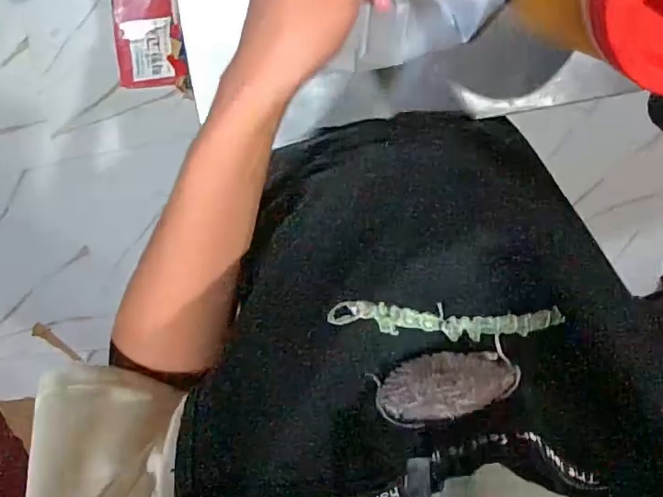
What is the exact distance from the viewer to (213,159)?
314mm

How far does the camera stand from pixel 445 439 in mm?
190

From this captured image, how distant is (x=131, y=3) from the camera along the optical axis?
3.262 feet

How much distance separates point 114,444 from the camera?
0.294m

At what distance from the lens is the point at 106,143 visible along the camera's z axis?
138.5 cm

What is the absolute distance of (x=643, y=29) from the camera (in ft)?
1.195

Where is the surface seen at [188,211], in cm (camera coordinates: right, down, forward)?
(-8.4, -1.9, 32.6)

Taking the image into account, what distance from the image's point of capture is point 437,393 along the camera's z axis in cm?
21.8

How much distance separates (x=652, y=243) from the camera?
1762 mm

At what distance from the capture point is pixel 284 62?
0.982 feet
